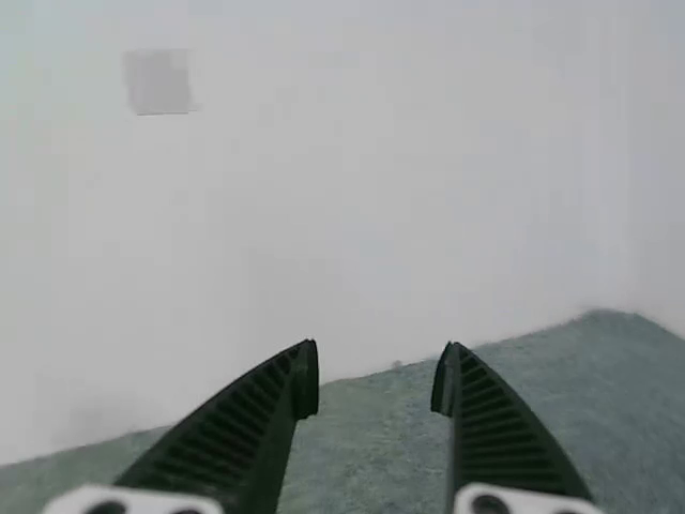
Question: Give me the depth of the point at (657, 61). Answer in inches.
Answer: It's roughly 16 in from the lens.

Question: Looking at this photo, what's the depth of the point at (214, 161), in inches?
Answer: Roughly 16 in from the viewpoint.

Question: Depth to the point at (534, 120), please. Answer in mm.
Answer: The depth is 440 mm.

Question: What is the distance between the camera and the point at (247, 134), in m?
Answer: I'd estimate 0.40 m.

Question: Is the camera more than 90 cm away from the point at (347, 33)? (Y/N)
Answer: N.

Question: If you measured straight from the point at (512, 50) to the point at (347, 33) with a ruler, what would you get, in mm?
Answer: It's about 144 mm.

